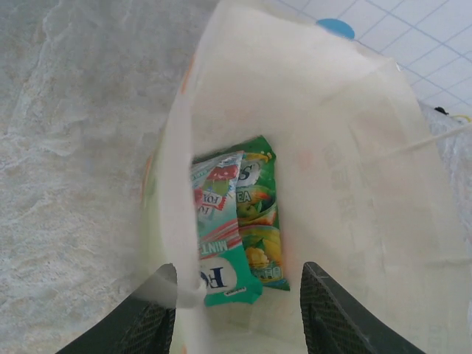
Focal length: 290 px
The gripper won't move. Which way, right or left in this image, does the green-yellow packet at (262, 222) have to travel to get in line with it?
left
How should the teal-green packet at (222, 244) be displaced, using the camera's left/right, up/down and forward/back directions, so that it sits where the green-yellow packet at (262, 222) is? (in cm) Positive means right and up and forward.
[4.0, 1.8, 2.4]
